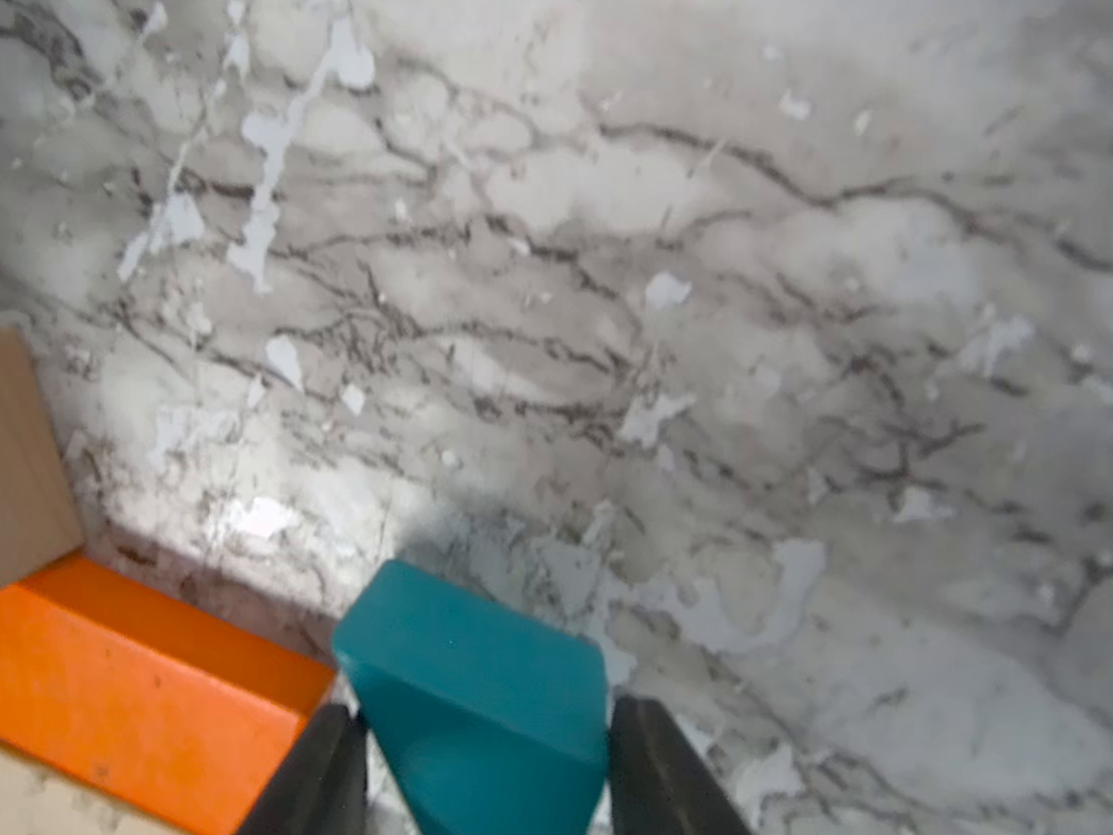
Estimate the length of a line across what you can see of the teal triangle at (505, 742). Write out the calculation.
Physical size: about 3.0 cm
Edge pixels: (402, 792), (606, 695)
Apparent size = sqrt((606 - 402)^2 + (792 - 695)^2) = 226 px
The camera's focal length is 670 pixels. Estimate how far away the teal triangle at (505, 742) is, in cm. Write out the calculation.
Depth = focal length * physical size / apparent size = 670 * 3.0 / 226 = 8.9 cm
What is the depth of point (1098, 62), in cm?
9.3
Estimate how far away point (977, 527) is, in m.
0.103
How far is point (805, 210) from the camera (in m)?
0.102
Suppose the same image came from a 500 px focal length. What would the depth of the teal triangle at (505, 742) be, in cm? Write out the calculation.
Depth = focal length * physical size / apparent size = 500 * 3.0 / 226 = 6.6 cm
